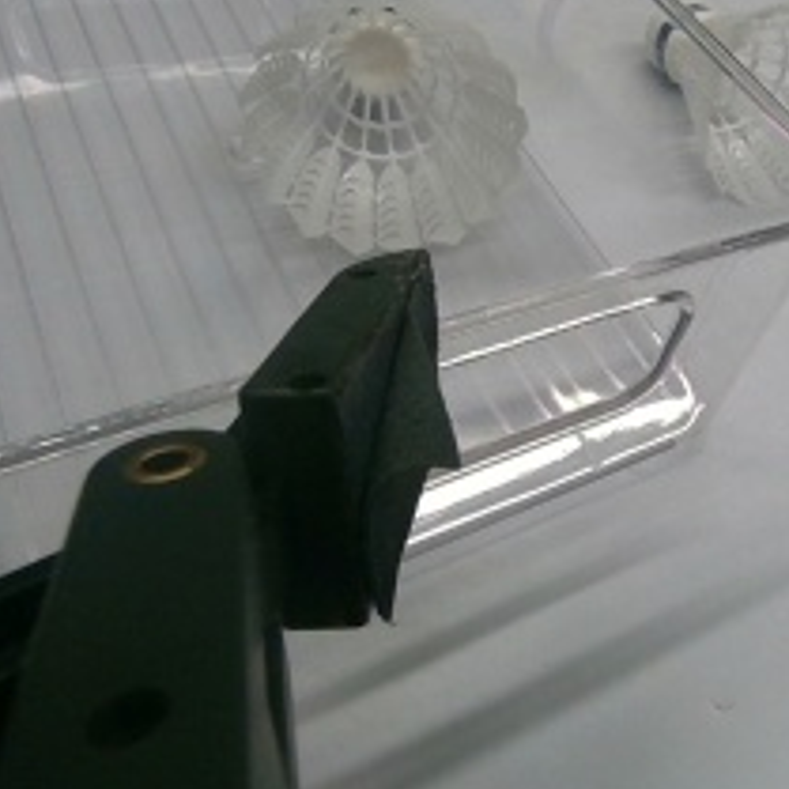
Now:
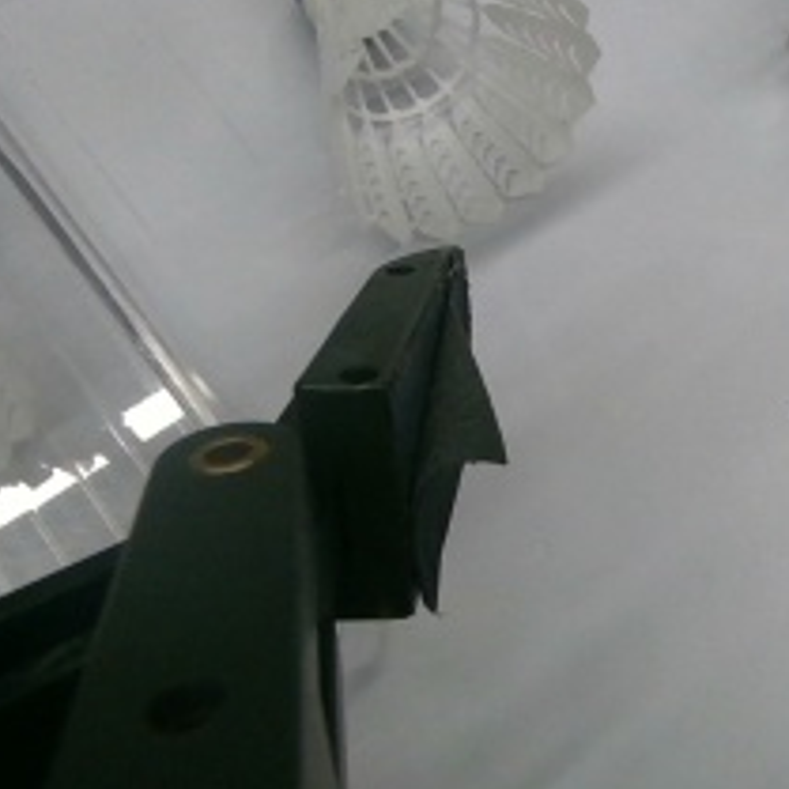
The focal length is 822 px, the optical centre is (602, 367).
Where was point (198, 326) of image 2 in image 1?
[575, 210]
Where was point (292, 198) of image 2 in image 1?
[639, 157]
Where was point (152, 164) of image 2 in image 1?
[548, 119]
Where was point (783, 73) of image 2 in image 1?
out of view
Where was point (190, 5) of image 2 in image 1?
[575, 46]
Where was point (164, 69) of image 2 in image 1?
[557, 73]
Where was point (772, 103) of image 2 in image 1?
out of view
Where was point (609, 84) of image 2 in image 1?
out of view
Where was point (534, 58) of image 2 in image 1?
out of view
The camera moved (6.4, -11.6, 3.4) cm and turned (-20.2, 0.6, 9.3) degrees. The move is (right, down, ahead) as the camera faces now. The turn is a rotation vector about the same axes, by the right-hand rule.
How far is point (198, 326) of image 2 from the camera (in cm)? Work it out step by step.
In image 1: (575, 210)
Lens distortion: small
With the camera's turn undone = (575, 210) rotated by (20.2, -0.6, -9.3) degrees = (507, -117)
Parallax in y = -117 - 326 = -443 px
Pixels from centre = -117 - 367 = -484 px
Depth = (focal length · move down - pixels from centre · move ahead) / parallax = (822 · (-11.6) - (-484) · 3.4) / (-443) = (-9535.2 - (-1645.6)) / (-443) = -7889.6 / (-443) = 17.8 cm
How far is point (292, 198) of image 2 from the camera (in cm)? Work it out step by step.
In image 1: (639, 157)
Lens distortion: small
With the camera's turn undone = (639, 157) rotated by (20.2, -0.6, -9.3) degrees = (569, -200)
Parallax in y = -200 - 198 = -398 px
Pixels from centre = -200 - 367 = -567 px
Depth = (focal length · move down - pixels from centre · move ahead) / parallax = (822 · (-11.6) - (-567) · 3.4) / (-398) = (-9535.2 - (-1927.8)) / (-398) = -7607.4 / (-398) = 19.1 cm
